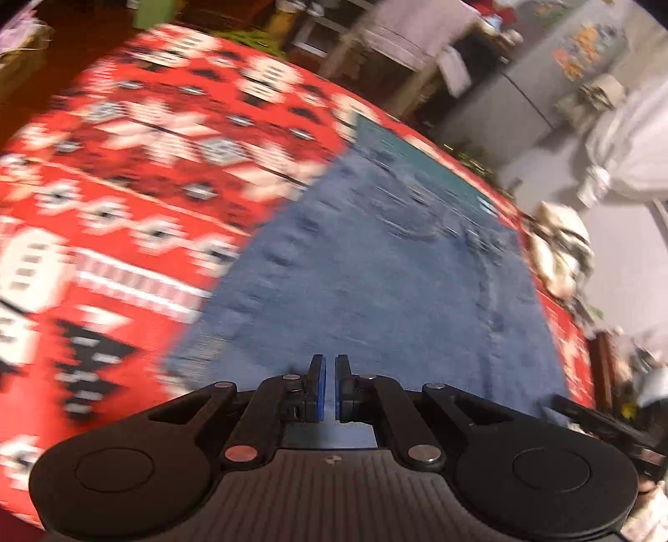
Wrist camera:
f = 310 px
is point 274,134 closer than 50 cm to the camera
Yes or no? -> yes
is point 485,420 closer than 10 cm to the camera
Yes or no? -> yes
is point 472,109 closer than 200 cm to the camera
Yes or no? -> yes
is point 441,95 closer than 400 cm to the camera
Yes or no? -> yes
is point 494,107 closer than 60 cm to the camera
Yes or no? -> no
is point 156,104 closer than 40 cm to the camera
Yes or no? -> yes
